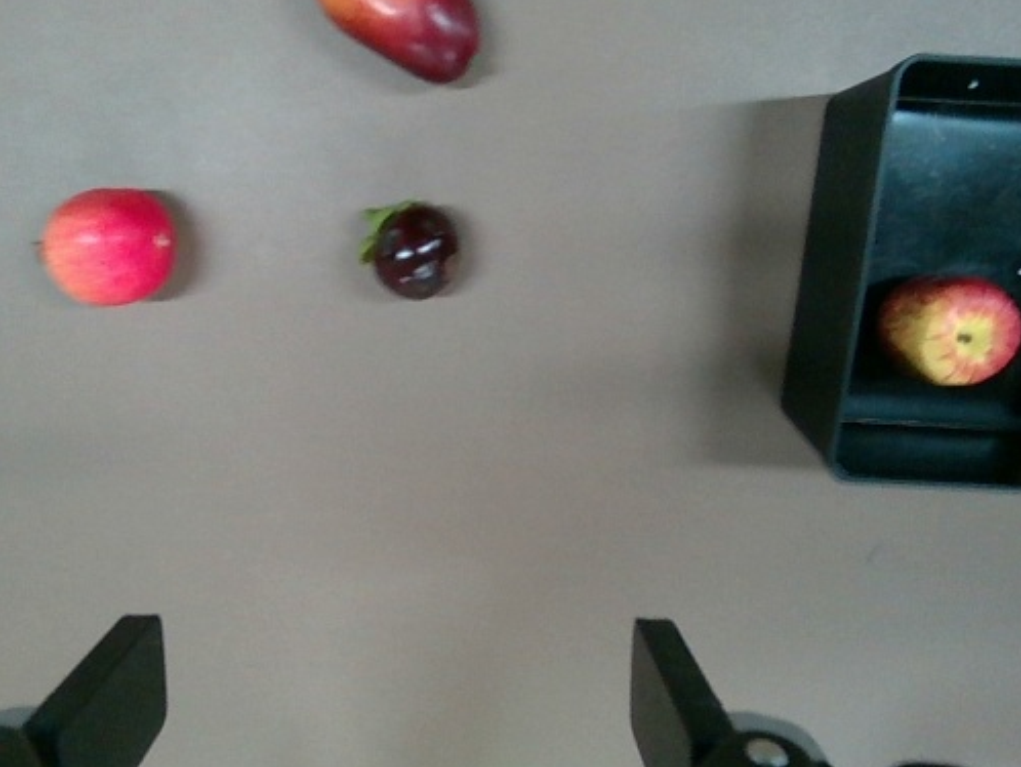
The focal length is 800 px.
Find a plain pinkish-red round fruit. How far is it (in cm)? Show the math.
Pixel: (107, 245)
Endpoints: (39, 248), (177, 248)
Apparent span = 177 - 39 = 138 px
Real span ≈ 8.2 cm
Distance from the camera = focal length * real span / apparent span = 800 * 8.2 / 138 = 47.5 cm
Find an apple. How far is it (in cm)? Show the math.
Pixel: (950, 331)
Endpoints: (949, 280), (953, 387)
Apparent span = sqrt((953 - 949)^2 + (387 - 280)^2) = 107 px
Real span ≈ 6.7 cm
Distance from the camera = focal length * real span / apparent span = 800 * 6.7 / 107 = 50.1 cm
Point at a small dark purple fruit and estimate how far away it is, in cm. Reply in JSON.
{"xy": [413, 249], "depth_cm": 49.5}
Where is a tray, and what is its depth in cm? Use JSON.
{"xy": [821, 288], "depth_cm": 50.6}
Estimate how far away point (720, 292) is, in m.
0.551
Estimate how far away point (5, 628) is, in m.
0.629
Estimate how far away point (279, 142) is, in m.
0.532
